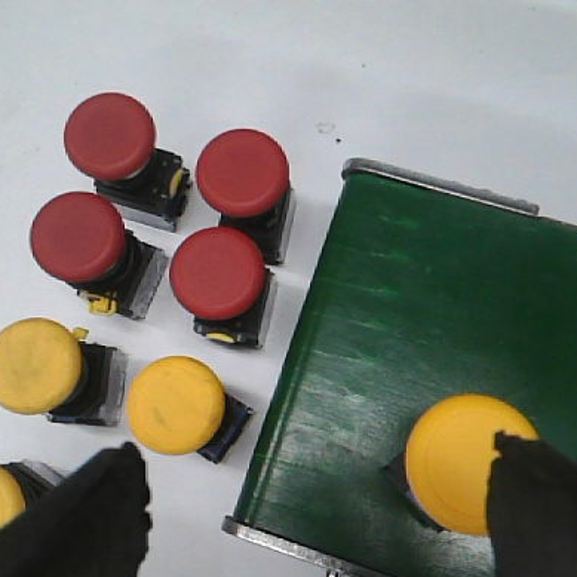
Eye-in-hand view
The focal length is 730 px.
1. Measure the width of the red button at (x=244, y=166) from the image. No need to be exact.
Just about 38 millimetres.
